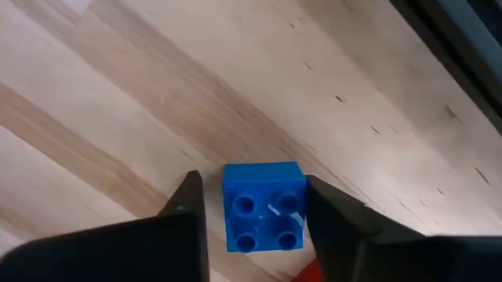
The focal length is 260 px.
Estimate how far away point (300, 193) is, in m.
0.09
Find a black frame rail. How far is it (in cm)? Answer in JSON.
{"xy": [463, 47], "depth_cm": 9.4}
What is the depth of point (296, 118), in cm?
10.0
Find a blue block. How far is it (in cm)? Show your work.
Position in the image: (263, 205)
Edge pixels: (263, 163), (266, 251)
Size in pixels = √((266 − 263)² + (251 − 163)²) = 88 px
Physical size ≈ 3.3 cm
Depth = focal length × physical size ÷ size in pixels = 260 × 3.3 ÷ 88 = 9.8 cm
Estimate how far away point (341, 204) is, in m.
0.07
